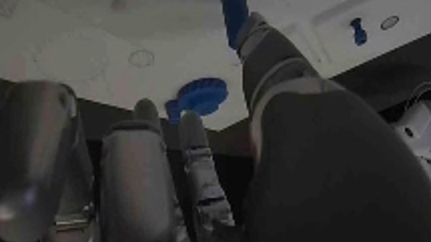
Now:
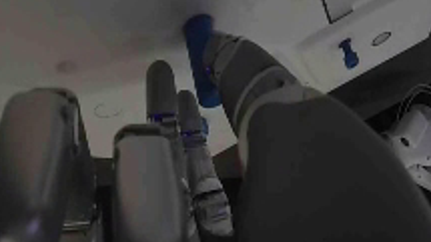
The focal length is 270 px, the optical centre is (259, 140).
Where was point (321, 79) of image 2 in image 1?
[334, 56]
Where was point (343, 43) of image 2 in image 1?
[354, 21]
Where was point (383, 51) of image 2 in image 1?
[392, 36]
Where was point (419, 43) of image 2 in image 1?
[427, 35]
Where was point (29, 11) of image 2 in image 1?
out of view
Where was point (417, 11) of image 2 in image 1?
[424, 0]
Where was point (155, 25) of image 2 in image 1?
out of view
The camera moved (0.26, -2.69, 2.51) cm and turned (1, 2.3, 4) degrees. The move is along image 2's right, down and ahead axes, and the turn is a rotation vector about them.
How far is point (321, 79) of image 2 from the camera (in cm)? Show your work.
Match in image 1: (334, 56)
Lens distortion: too large to triangulate
Depth ≈ 30.5 cm
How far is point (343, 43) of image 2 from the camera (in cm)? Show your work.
Match in image 1: (354, 21)
Lens distortion: too large to triangulate
Depth ≈ 23.0 cm
